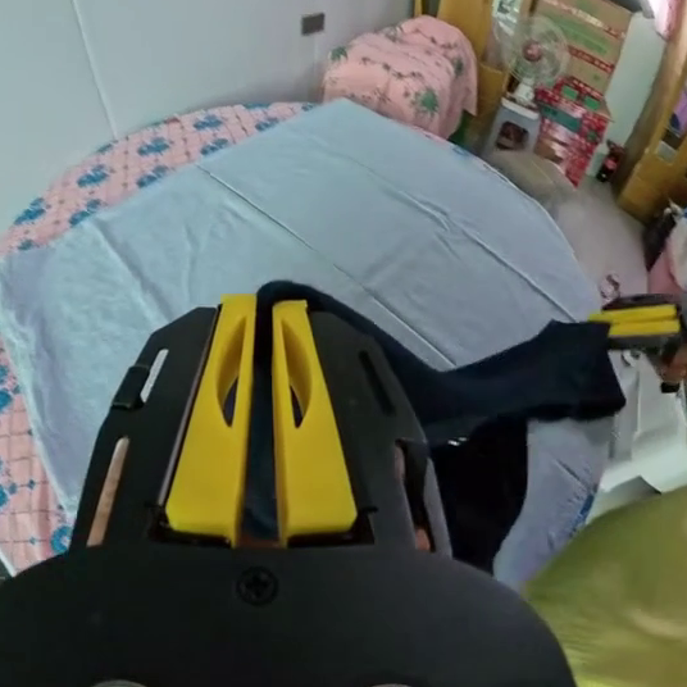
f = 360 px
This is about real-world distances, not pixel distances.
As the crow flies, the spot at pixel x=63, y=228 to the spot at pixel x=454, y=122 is 2029 mm.
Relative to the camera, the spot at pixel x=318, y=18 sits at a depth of 1240 mm.
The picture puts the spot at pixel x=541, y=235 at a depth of 795 mm.
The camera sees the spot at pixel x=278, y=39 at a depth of 1130 mm.
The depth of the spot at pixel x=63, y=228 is 623 mm.
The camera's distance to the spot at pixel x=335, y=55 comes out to 1387 mm.
